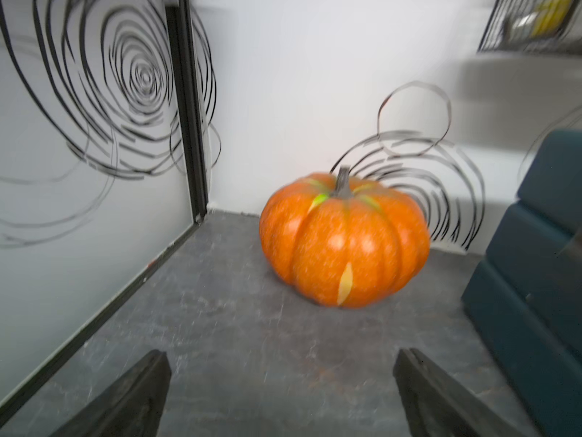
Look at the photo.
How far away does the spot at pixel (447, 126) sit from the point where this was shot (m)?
Roughly 0.443 m.
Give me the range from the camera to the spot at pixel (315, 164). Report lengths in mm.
Roughly 509 mm.
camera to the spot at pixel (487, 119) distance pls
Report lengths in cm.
Roughly 42.9 cm.
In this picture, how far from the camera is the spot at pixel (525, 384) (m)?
Roughly 0.253 m.
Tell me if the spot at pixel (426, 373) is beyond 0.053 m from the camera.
Yes.
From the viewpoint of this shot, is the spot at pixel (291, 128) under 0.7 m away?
Yes.
